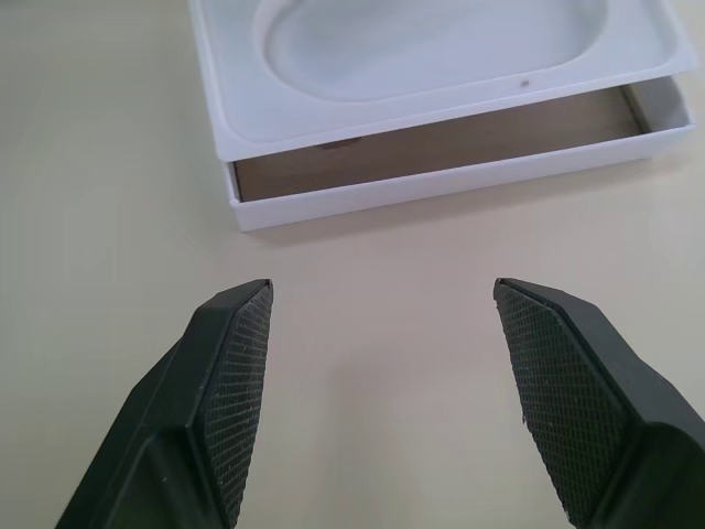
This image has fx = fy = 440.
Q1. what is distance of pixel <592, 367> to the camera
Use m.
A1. 0.064 m

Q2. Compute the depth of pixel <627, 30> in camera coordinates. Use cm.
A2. 15.6 cm

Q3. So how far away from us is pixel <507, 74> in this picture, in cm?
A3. 15.9 cm

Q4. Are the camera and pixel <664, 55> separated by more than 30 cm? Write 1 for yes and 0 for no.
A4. 0

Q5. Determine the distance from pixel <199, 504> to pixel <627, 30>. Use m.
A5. 0.196 m

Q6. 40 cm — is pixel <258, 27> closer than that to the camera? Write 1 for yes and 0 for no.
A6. 1

